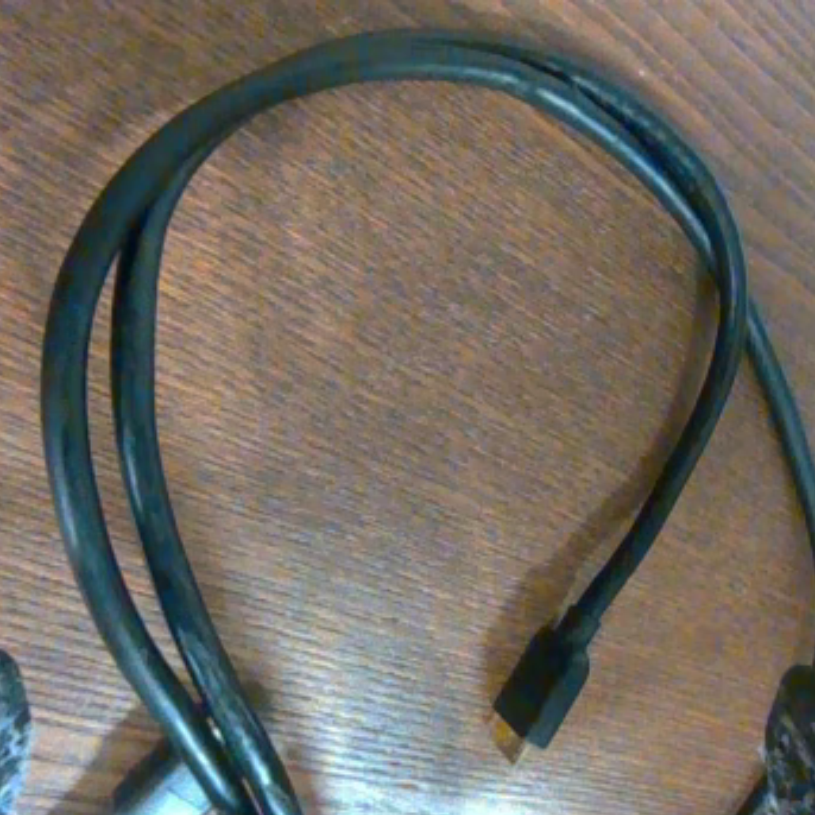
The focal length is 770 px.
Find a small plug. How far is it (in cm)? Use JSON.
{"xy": [550, 673], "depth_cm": 16.5}
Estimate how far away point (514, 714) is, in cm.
16.6
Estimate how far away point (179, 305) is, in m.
0.13
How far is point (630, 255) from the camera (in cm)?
16.3
